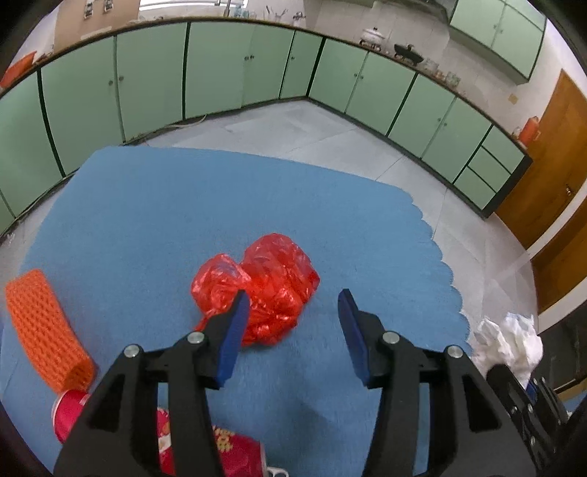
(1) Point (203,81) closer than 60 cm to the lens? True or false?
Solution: False
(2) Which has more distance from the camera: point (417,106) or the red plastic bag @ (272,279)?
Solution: point (417,106)
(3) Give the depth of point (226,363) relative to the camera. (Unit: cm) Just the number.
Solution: 7.2
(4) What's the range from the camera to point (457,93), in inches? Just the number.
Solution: 43.4
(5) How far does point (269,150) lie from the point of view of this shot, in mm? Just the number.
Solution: 1238
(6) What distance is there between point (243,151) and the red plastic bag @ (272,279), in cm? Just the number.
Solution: 119.6
